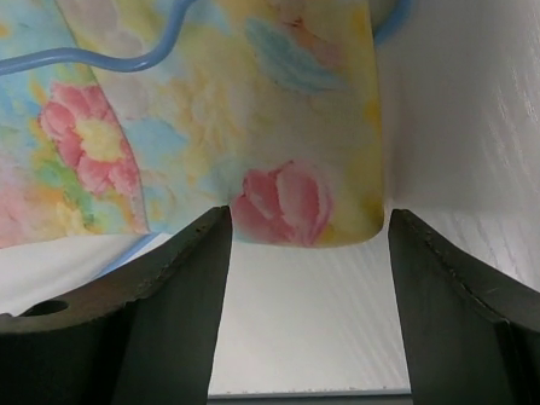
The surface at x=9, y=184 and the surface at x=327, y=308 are 14 centimetres apart.
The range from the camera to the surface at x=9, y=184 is 21 centimetres.
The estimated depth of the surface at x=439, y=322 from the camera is 10 centimetres.
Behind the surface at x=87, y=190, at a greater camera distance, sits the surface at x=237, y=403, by 4 centimetres.
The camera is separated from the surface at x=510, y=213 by 14 centimetres.
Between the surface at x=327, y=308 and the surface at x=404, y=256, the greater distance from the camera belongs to the surface at x=327, y=308.
